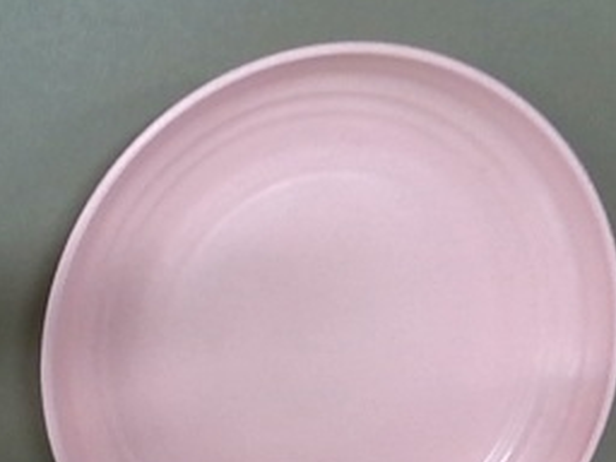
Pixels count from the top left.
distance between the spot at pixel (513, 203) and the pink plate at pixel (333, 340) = 3.0in
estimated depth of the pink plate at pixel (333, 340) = 12.5in
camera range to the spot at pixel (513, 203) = 12.7in
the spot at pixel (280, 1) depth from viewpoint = 12.0in
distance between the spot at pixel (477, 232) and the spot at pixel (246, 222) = 3.2in
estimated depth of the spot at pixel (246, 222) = 11.9in
